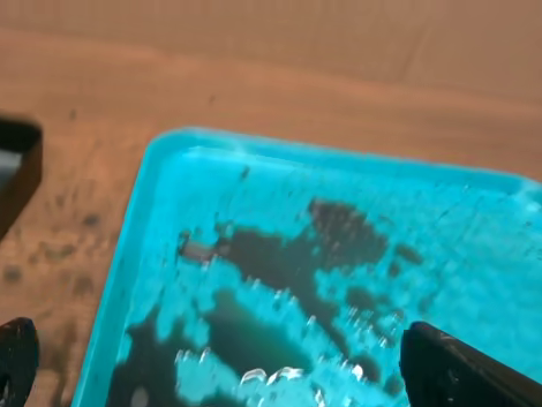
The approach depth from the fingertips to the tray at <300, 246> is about 17.0 cm.
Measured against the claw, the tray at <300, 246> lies right.
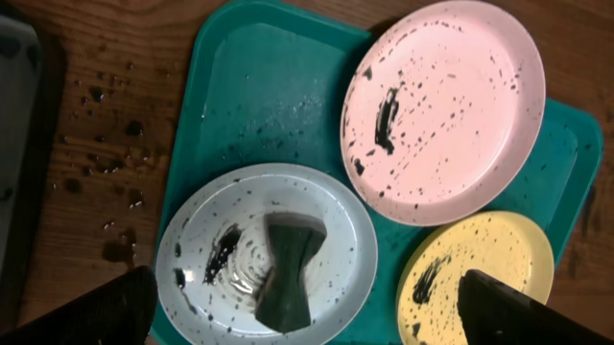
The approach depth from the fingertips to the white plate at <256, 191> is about 15.9 cm.
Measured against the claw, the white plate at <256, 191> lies left.
